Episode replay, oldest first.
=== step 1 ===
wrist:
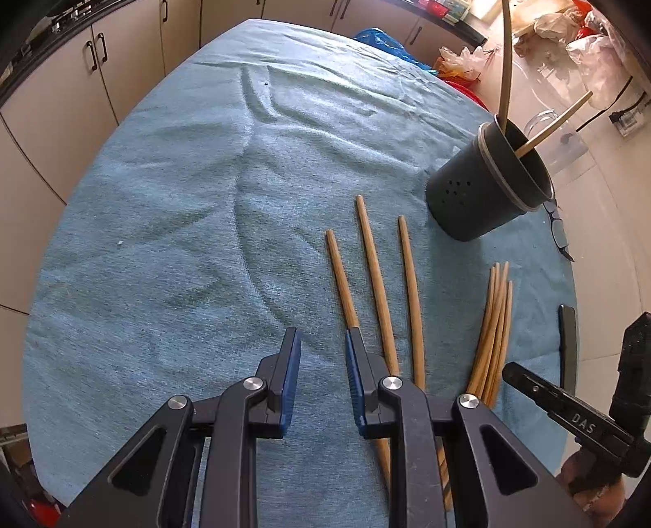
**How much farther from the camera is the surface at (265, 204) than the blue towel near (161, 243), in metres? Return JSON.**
{"answer_m": 0.029}

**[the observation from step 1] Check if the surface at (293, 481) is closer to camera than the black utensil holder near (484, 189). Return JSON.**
{"answer": true}

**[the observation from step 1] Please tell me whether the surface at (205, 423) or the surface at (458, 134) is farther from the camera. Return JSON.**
{"answer": "surface at (458, 134)"}

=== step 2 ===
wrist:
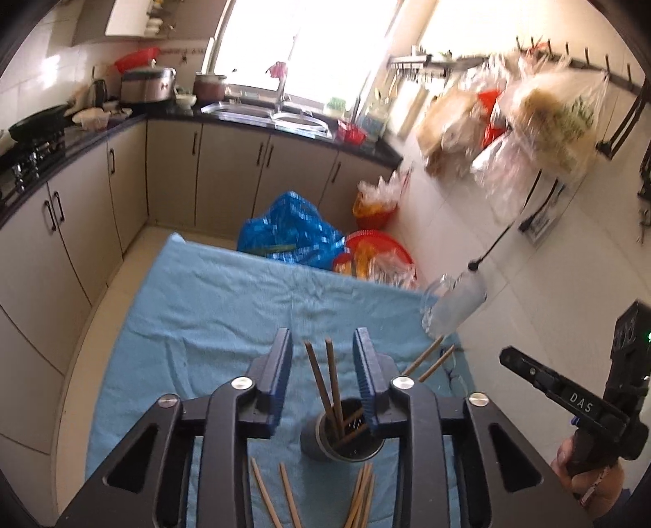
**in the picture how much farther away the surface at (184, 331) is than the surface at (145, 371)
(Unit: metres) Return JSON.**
{"answer_m": 0.074}

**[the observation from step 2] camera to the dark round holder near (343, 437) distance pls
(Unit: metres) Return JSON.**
{"answer_m": 0.239}

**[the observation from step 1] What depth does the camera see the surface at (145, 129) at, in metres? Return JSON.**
{"answer_m": 0.155}

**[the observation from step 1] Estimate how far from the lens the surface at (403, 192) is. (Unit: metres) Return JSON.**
{"answer_m": 0.208}

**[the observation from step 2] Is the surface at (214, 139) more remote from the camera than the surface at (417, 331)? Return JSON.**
{"answer": true}

